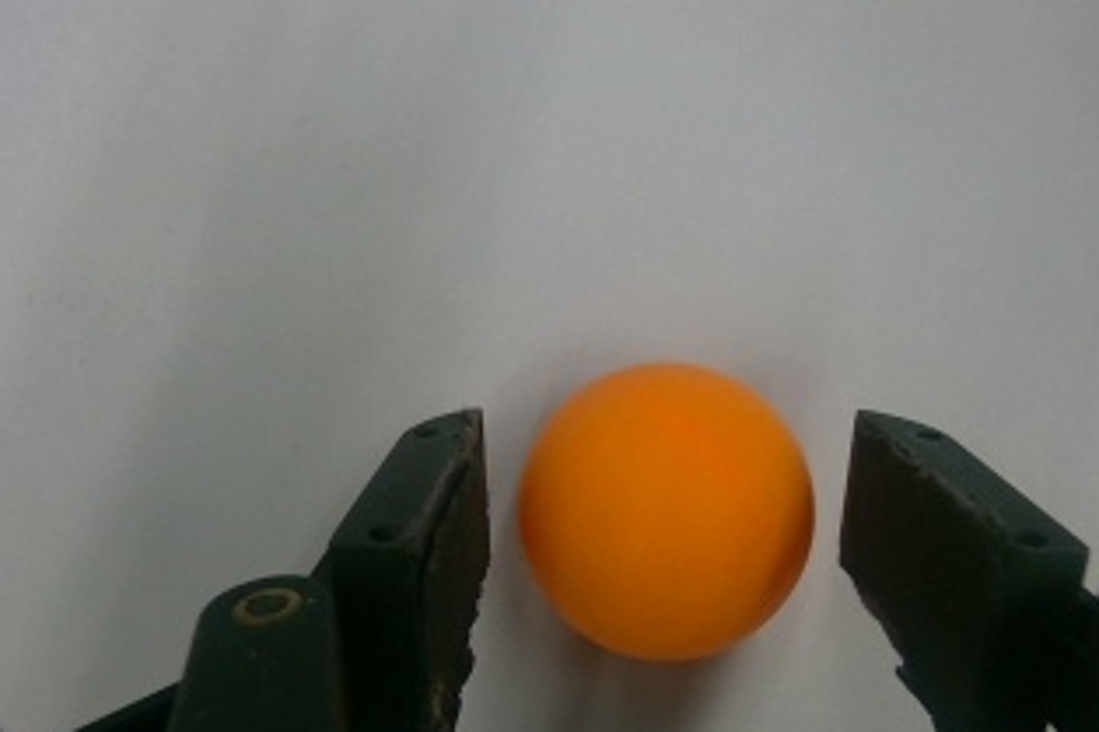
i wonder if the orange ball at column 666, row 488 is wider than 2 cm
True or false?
true

